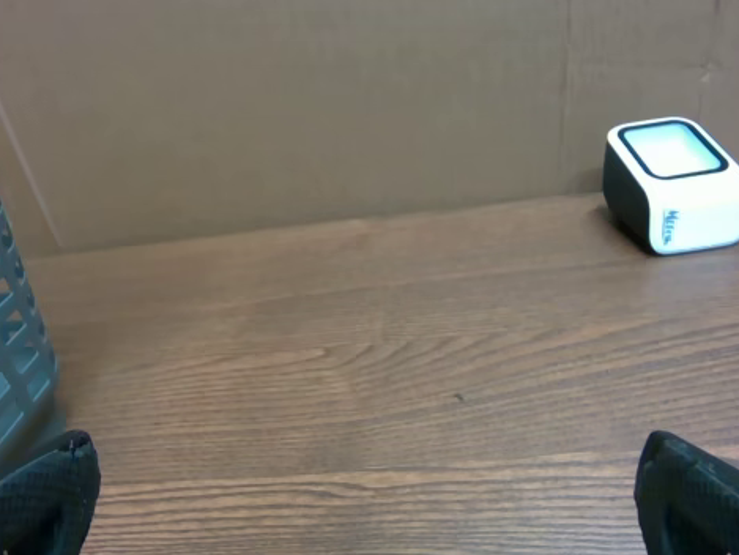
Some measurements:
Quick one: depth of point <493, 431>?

31.4 centimeters

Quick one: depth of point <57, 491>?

7.8 centimeters

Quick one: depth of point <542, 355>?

37.0 centimeters

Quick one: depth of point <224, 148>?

62.1 centimeters

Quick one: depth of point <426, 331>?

41.3 centimeters

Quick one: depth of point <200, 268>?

57.1 centimeters

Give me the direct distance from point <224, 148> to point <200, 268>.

15.6 centimeters

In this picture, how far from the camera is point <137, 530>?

28.5 centimeters

